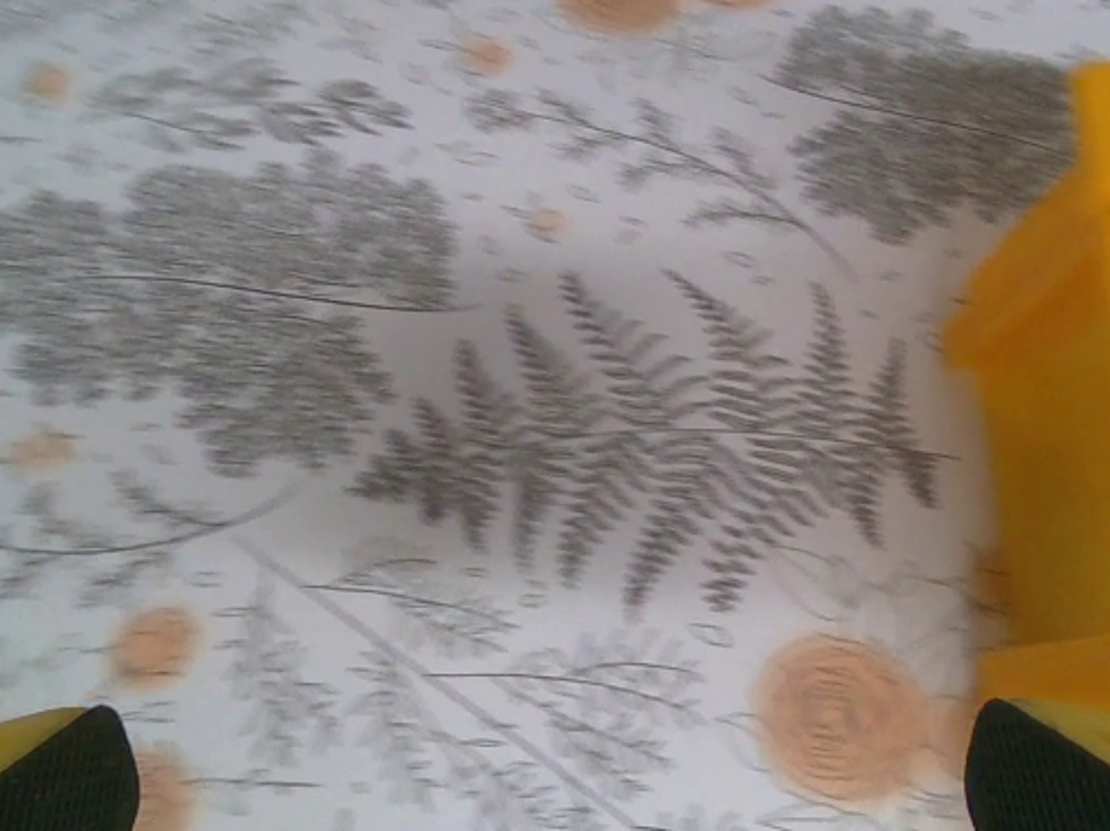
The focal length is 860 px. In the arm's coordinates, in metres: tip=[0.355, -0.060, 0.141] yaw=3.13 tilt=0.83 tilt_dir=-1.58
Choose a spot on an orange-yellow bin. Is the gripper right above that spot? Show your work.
Orange-yellow bin: pixel (1066, 330)
Spot straight below the gripper: (546, 757)
Error right in the image ≈ 0.114 m
Error up in the image ≈ 0.084 m
Image right, in the arm's axes = (cos(yaw), sin(yaw)) = (cos(3.13), sin(3.13)) = (-1.000, 0.012)
Image up, in the arm's axes = (-sin(yaw), cos(yaw)) = (-0.012, -1.000)
Move = error right * image right + error up * image up = 0.114 * (-1.000, 0.012) + 0.084 * (-0.012, -1.000) = (-0.115, -0.083) m
New position = tip + move = (0.355, -0.060) + (-0.115, -0.083) = (0.240, -0.143) m
Distance to move = sqrt((-0.115)^2 + (-0.083)^2) = 0.142 m
Lined up (within 0.02 m)? 0.142 >= 0.02, so no
